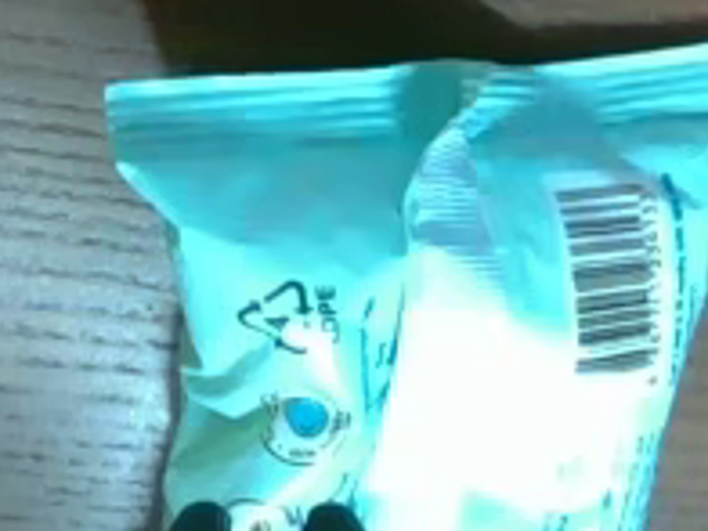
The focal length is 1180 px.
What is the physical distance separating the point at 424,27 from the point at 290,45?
0.060 feet

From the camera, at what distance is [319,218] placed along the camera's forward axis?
0.408 ft

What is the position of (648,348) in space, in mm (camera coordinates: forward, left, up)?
(134, -32, -9)

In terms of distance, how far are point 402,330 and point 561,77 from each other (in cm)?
5.3

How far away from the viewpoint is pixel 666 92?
159mm

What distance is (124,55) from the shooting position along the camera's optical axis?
156 millimetres

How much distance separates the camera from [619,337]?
0.13 meters

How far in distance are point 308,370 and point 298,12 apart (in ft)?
0.19

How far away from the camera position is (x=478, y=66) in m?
0.15

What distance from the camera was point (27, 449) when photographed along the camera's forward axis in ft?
0.59

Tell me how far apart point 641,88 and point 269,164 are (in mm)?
57

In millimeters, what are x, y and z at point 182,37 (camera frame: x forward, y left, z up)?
(156, 23, 31)

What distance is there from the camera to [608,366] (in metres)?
0.13

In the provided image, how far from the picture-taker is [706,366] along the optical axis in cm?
18.6

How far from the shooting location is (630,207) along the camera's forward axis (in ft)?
0.45

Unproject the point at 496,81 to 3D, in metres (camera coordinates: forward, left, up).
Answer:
(0.145, -0.017, 0.023)
